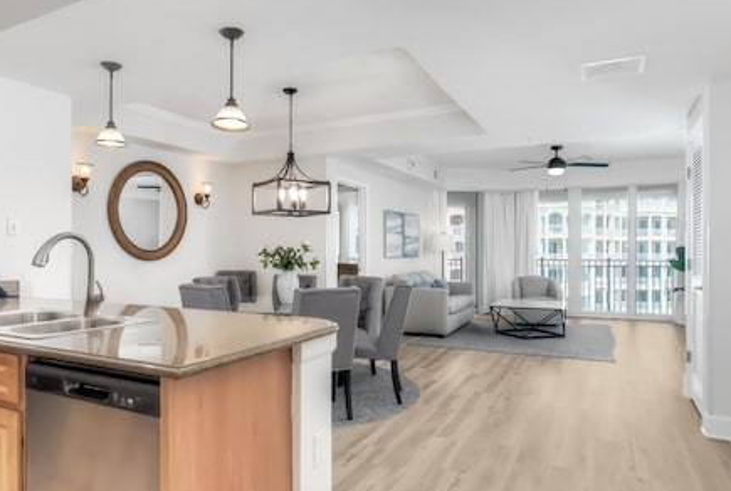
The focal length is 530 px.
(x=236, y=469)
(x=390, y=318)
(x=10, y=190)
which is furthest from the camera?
(x=390, y=318)

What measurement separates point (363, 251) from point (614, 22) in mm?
4613

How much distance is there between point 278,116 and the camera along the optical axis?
5339 mm

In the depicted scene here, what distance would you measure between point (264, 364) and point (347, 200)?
6.40 m

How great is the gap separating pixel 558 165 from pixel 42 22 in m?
5.90

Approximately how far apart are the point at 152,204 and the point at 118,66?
245cm

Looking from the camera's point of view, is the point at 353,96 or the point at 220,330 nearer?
the point at 220,330

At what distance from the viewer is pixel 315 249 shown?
6.09 meters

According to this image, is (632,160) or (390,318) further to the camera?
(632,160)

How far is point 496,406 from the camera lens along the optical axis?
13.6ft

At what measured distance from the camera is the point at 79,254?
4.40 meters

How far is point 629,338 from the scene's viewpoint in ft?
24.0

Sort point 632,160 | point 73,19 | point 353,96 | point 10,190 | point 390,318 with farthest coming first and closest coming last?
point 632,160 → point 353,96 → point 390,318 → point 10,190 → point 73,19

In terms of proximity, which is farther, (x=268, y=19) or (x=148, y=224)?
(x=148, y=224)

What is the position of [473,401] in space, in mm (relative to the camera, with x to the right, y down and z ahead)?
(813, 1202, 4242)

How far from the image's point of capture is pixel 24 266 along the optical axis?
10.6 feet

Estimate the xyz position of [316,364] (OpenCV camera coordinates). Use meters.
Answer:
(-0.18, 0.44, 1.96)

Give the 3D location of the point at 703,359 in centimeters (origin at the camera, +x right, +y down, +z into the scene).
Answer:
(230, 78, 394)

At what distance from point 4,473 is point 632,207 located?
9488 mm

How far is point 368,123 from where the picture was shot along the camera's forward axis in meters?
5.65

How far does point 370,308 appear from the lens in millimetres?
4188

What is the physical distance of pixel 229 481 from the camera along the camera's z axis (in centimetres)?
153

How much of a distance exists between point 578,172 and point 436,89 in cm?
538
